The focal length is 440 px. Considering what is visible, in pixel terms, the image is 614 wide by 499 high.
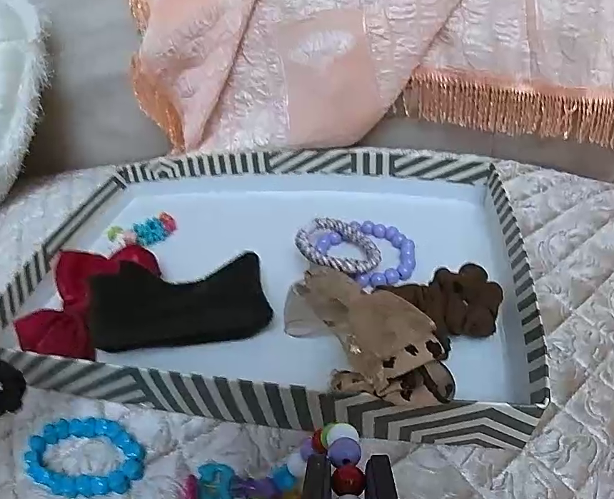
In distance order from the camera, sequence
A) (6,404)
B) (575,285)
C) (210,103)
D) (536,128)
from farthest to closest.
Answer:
(210,103) → (536,128) → (575,285) → (6,404)

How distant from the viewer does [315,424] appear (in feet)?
0.592

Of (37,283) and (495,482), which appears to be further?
(37,283)

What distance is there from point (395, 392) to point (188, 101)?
0.440 metres

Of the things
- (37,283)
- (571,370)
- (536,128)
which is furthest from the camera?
(536,128)

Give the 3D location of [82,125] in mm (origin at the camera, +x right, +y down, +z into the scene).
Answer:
(-323, -197, 570)

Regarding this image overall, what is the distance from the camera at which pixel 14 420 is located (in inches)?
8.20

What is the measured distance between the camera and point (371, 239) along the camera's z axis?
0.307m

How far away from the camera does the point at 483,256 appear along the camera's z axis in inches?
11.07

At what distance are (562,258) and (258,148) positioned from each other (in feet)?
1.044

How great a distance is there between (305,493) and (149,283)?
18.0 centimetres

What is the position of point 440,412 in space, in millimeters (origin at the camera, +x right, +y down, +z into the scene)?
(52, 62, 155)

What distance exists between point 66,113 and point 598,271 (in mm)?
665

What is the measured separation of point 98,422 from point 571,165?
0.483 meters

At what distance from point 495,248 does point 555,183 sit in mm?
164

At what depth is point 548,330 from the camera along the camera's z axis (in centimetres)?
22.5

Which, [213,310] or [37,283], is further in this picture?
[37,283]

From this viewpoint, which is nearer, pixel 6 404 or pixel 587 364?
pixel 6 404

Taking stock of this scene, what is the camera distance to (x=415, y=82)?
1.311ft

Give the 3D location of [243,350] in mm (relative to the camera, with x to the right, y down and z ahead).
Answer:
(-34, 54, 232)

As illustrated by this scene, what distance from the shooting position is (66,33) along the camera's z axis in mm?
498

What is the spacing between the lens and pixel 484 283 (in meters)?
0.222

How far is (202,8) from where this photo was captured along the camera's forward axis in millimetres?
417
